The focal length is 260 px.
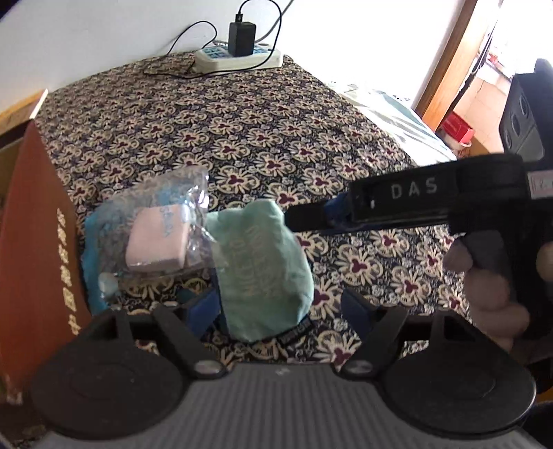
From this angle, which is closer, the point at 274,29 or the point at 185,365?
the point at 185,365

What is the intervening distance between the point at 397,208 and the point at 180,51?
640mm

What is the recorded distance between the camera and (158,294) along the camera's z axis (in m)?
0.174

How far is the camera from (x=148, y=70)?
0.393m

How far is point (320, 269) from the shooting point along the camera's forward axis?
0.213 meters

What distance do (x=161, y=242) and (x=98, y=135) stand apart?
239mm

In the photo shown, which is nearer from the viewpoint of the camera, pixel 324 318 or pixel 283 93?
pixel 324 318

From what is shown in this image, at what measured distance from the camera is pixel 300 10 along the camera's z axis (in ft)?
1.697

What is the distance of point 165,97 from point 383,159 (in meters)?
0.339

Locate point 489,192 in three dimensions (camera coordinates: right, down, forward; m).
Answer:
(0.076, -0.014, 0.072)

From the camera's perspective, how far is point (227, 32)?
0.494 m

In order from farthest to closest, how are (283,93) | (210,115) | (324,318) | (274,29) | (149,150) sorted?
1. (274,29)
2. (283,93)
3. (210,115)
4. (149,150)
5. (324,318)

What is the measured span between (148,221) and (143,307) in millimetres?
65

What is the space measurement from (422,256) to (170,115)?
35.8cm

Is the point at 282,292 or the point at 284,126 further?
the point at 284,126

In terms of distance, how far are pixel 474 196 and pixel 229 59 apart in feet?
1.503

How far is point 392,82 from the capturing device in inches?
36.32

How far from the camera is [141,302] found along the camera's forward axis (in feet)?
0.547

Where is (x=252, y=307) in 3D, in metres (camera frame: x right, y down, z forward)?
(-0.023, 0.054, 0.171)

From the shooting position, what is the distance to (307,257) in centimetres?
21.9

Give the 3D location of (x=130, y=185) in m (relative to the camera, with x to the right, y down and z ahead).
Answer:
(-0.159, -0.045, 0.227)

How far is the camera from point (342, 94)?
690 mm

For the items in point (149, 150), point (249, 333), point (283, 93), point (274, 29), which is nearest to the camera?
point (249, 333)
